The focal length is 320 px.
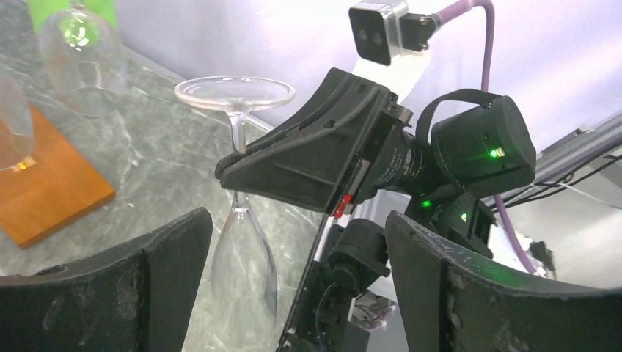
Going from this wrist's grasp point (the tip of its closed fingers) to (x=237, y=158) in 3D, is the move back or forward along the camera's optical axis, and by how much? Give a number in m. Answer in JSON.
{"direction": "forward", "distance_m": 0.058}

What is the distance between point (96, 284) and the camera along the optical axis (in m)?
0.070

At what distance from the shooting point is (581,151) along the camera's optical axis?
503 mm

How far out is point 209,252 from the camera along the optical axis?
469 millimetres

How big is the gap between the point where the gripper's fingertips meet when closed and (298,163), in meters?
0.075

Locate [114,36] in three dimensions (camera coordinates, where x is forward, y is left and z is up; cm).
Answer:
(30.5, 19.0, 13.8)

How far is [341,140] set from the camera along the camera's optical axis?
22.3 centimetres

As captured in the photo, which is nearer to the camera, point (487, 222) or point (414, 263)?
point (414, 263)

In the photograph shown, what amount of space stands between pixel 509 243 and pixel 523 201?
0.348 metres

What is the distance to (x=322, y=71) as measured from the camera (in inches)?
22.60

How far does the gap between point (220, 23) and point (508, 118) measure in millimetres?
506

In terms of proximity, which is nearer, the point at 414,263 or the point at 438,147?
the point at 414,263

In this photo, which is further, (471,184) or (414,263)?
(471,184)

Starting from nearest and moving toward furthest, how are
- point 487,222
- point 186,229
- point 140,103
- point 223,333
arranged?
point 186,229 → point 487,222 → point 223,333 → point 140,103

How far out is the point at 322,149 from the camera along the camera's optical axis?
0.729 feet

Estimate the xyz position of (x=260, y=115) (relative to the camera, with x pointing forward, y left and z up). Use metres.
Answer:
(0.676, 0.107, 0.133)

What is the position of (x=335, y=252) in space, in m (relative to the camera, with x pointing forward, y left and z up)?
(0.408, -0.033, -0.096)

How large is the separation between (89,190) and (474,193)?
1.561 ft

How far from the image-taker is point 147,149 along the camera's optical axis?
1.714ft

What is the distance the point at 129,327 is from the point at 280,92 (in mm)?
155

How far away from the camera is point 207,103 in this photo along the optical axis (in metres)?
0.176

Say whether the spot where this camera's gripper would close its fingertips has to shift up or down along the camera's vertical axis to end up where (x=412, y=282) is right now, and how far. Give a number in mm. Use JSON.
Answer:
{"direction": "down", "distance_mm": 19}

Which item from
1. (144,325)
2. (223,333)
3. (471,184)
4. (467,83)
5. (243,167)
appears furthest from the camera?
(467,83)

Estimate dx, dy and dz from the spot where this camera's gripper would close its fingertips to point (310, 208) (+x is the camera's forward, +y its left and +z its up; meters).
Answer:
(0.086, -0.006, -0.005)

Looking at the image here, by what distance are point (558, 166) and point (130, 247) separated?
64.8 centimetres

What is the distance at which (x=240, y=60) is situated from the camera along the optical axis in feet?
1.996

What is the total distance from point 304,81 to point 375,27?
1.300 ft
